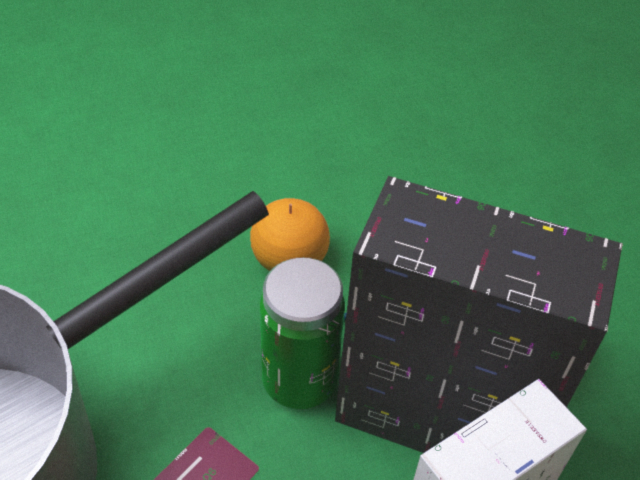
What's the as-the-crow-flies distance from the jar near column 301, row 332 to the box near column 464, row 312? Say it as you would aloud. One hundred twenty-eight millimetres
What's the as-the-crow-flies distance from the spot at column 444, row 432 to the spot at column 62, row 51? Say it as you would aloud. Six hundred nineteen millimetres
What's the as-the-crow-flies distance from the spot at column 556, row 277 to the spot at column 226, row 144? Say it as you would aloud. Four hundred forty-nine millimetres
